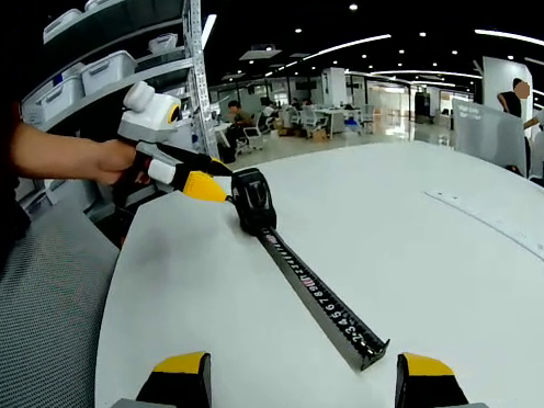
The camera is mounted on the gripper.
The spot at x=338, y=115 sits 4.64 meters from the camera.
Along the camera's viewing axis, the spot at x=435, y=341 is 0.13 meters out.
The camera sees the spot at x=352, y=116 at a depth of 4.83 meters.
From the viewpoint of this photo, the spot at x=215, y=241 is 0.34 meters away.
The Euclidean distance from the spot at x=338, y=115 to the spot at x=215, y=241 measures 4.96 meters.
The estimated depth of the spot at x=241, y=249 from the camera is 0.30 meters.
